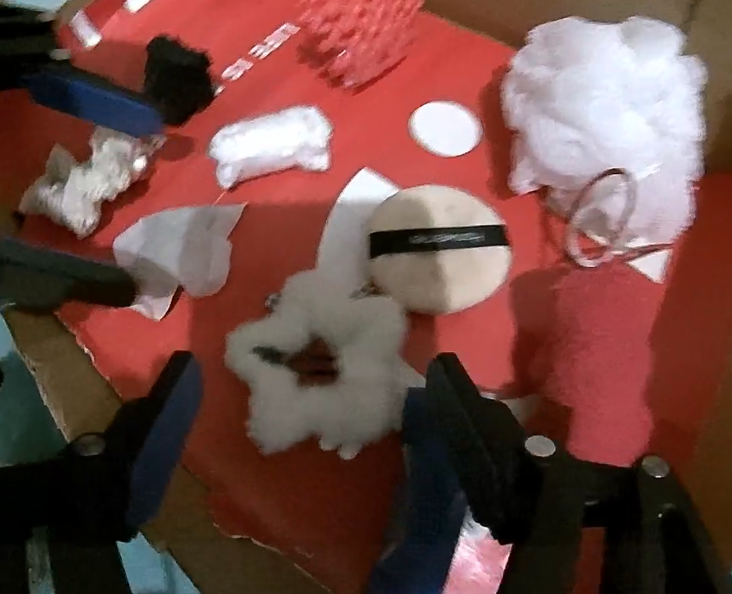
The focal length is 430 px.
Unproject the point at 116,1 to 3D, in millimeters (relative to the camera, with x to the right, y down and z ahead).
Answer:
(-144, -174, 175)

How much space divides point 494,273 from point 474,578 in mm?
107

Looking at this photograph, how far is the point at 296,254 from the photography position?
16.3 cm

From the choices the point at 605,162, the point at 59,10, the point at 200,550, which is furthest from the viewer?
the point at 59,10

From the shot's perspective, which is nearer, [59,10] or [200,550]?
[200,550]

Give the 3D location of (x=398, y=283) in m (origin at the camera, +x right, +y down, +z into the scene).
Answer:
(0.011, -0.005, 0.144)

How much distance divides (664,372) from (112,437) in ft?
0.586

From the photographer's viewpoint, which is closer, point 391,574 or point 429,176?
point 391,574

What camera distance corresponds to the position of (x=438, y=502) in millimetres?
118

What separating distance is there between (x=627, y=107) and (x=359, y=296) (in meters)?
0.116

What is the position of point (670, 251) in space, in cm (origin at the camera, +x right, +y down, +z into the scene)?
(14.1, -1.6, 15.9)

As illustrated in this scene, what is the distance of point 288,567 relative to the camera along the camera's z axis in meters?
0.117

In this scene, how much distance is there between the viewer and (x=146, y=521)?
0.211 feet

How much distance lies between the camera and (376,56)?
17.2cm

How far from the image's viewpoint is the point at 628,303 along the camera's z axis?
114 millimetres

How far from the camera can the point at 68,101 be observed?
0.114 metres

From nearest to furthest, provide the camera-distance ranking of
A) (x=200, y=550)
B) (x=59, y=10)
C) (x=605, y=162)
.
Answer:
(x=200, y=550) < (x=605, y=162) < (x=59, y=10)

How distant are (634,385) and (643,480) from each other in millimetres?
48

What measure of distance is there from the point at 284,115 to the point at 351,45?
4.5 cm

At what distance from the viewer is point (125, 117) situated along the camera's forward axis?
0.426 ft

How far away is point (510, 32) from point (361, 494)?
0.751ft

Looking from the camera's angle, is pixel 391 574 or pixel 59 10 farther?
pixel 59 10

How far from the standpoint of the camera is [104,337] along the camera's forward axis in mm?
148
